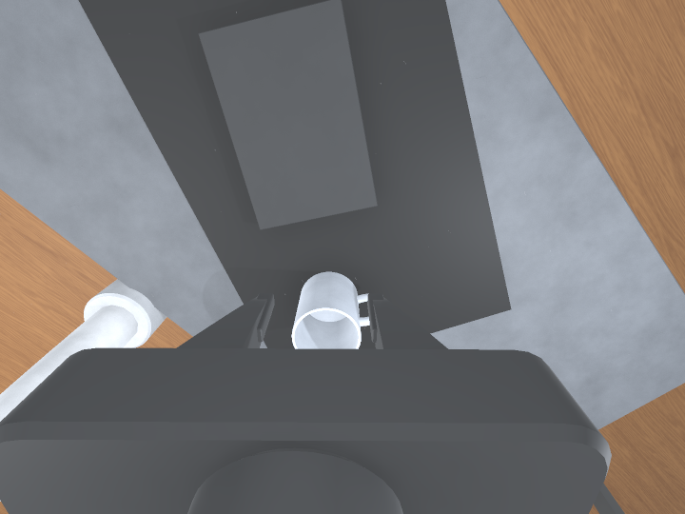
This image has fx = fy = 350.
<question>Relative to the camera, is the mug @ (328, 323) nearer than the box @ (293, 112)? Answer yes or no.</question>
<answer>no</answer>
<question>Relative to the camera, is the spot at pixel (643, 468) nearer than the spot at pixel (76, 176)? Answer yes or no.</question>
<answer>no</answer>
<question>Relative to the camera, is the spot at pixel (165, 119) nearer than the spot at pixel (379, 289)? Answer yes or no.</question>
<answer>yes</answer>
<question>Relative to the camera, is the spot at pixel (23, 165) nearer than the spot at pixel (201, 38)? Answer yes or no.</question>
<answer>no</answer>
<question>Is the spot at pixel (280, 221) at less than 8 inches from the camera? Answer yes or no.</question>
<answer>no</answer>
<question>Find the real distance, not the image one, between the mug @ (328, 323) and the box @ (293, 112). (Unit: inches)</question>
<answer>The mug @ (328, 323) and the box @ (293, 112) are 10.8 inches apart.</answer>
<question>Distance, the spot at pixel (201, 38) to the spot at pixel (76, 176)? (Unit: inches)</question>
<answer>A straight line from the spot at pixel (201, 38) to the spot at pixel (76, 176) would be 9.0 inches long.</answer>
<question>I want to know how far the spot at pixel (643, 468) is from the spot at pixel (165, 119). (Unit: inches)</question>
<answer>The vector from the spot at pixel (643, 468) to the spot at pixel (165, 119) has a length of 108.3 inches.</answer>
